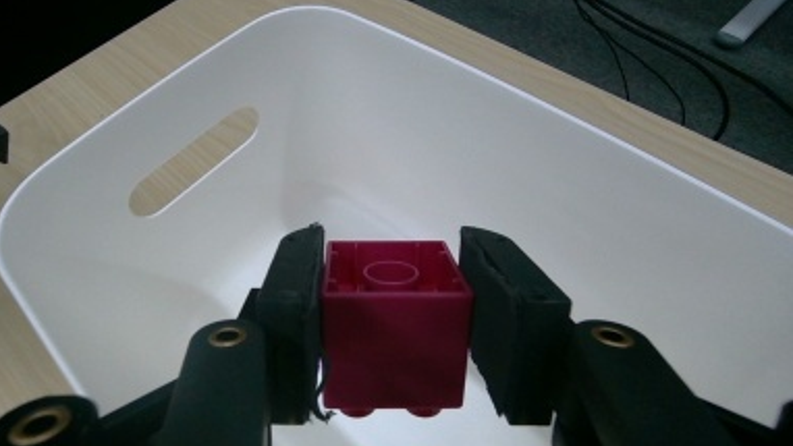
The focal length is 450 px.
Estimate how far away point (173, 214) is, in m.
0.241
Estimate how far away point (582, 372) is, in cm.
6.5
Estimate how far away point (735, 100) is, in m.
1.183
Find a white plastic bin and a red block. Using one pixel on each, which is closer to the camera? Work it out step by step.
White plastic bin: pixel (399, 150), depth ≈ 25.8 cm
Red block: pixel (397, 293), depth ≈ 9.1 cm
Comparison: 9.1 < 25.8
Closer: red block
